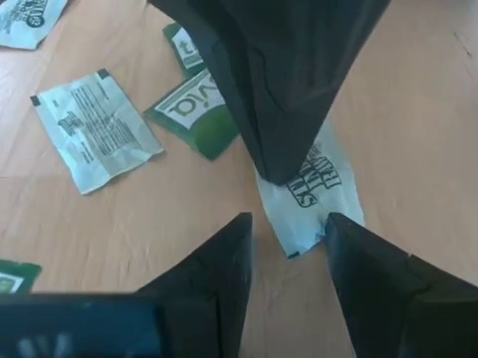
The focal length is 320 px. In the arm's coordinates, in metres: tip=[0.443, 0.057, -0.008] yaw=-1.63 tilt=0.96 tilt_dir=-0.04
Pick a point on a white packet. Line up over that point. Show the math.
White packet: pixel (308, 194)
Spot straight below the gripper: (294, 233)
Error right in the image: about 0.005 m
Error up in the image: about 0.013 m
Image right, in the arm's axes = (cos(yaw), sin(yaw)) = (cos(-1.63), sin(-1.63)) = (-0.059, -0.998)
Image up, in the arm's axes = (-sin(yaw), cos(yaw)) = (0.998, -0.059)
Move = error right * image right + error up * image up = 0.005 * (-0.059, -0.998) + 0.013 * (0.998, -0.059) = (0.013, -0.006) m
New position = tip + move = (0.443, 0.057) + (0.013, -0.006) = (0.456, 0.051) m
Length of the move = sqrt(0.013^2 + (-0.006)^2) = 0.014 m
Lined up before the move (within 0.02 m)? 0.014 < 0.02, so yes
